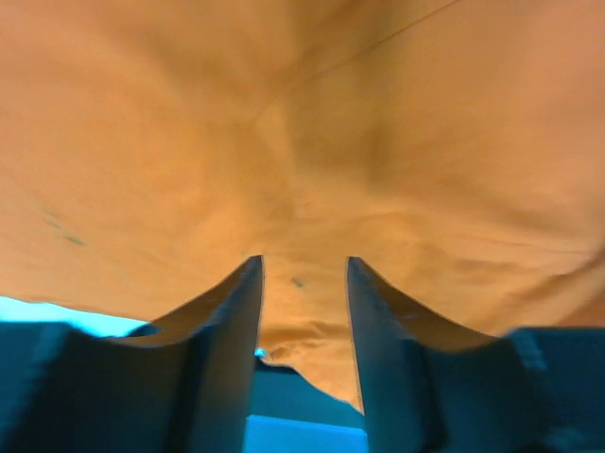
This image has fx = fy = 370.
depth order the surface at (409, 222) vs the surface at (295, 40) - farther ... the surface at (409, 222)
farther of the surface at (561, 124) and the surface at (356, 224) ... the surface at (356, 224)
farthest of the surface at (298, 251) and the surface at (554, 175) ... the surface at (298, 251)
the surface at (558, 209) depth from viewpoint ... 179 mm
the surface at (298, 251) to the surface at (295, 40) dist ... 139 mm
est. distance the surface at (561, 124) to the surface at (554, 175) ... 27 mm
